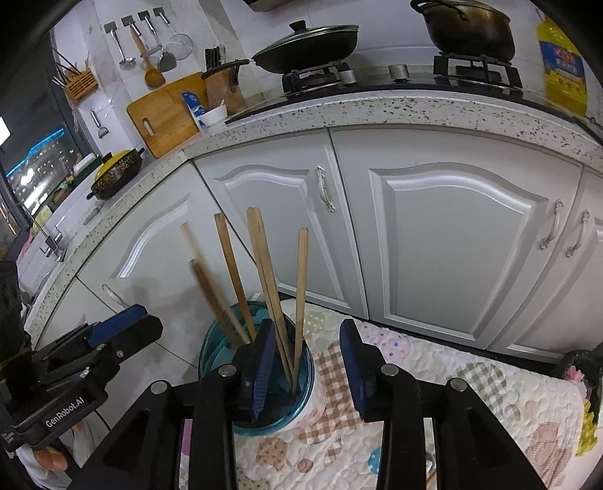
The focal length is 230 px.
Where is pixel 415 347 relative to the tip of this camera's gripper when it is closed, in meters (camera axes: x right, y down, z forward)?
(0.145, 0.068, 0.139)

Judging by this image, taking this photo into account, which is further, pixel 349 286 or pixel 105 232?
pixel 349 286

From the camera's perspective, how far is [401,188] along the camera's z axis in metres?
0.358

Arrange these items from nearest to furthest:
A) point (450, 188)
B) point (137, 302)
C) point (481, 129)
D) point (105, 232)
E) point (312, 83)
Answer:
point (481, 129)
point (450, 188)
point (105, 232)
point (312, 83)
point (137, 302)

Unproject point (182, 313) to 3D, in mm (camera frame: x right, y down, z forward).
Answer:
(-389, 148, 661)

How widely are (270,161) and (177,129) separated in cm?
59.4

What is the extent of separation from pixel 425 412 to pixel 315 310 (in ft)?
0.979

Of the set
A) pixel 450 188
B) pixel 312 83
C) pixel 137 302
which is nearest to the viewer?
pixel 450 188

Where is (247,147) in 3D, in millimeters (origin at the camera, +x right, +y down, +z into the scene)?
(-121, -259, 446)

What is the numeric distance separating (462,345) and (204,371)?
75.4cm

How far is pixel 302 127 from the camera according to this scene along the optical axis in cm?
33.2

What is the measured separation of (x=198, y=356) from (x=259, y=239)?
0.753 m

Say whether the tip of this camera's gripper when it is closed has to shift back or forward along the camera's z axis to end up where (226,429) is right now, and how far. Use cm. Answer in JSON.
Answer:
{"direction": "back", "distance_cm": 7.5}

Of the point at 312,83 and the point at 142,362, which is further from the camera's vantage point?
the point at 142,362

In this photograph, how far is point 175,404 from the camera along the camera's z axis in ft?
0.217

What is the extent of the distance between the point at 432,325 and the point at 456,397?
668 mm

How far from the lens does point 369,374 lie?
0.078m

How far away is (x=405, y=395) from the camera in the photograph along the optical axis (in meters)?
0.065

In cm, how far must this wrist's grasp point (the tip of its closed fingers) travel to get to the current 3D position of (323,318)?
22.1

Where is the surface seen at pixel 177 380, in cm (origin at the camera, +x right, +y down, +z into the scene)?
(-45.2, 40.5, 67.0)

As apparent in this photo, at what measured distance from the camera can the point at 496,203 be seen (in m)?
0.265

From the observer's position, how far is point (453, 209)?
32.6 cm

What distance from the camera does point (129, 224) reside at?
0.466m

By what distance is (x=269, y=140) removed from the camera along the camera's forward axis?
1.337 feet

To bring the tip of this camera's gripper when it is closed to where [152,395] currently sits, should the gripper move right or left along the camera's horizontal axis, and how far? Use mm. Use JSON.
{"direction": "left", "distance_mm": 56}

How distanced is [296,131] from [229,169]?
24.6 centimetres

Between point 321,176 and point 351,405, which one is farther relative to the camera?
point 321,176
